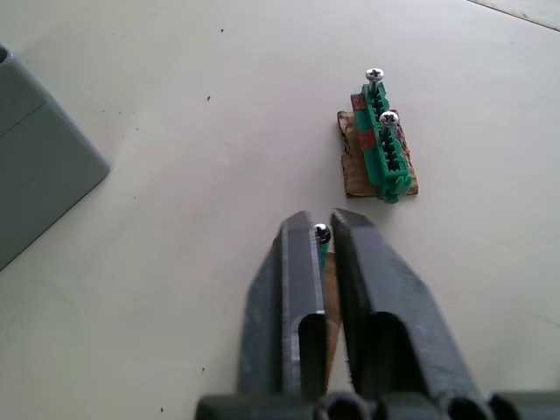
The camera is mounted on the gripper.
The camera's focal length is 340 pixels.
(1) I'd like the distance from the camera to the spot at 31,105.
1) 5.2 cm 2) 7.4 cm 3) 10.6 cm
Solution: 3) 10.6 cm
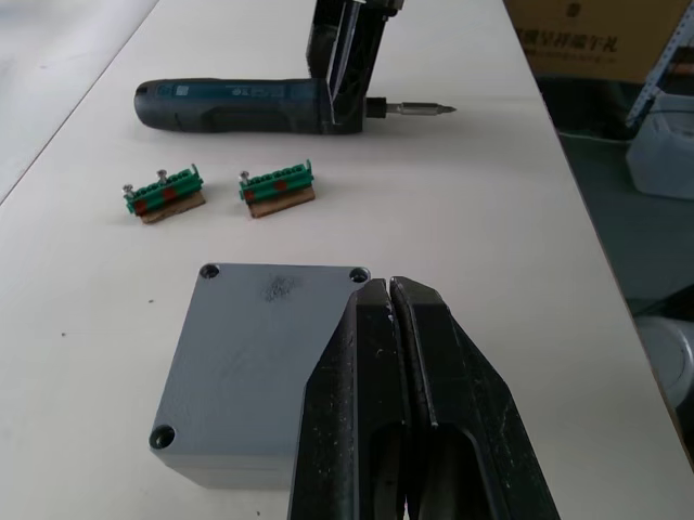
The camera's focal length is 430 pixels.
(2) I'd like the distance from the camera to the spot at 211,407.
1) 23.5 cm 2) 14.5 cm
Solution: 2) 14.5 cm
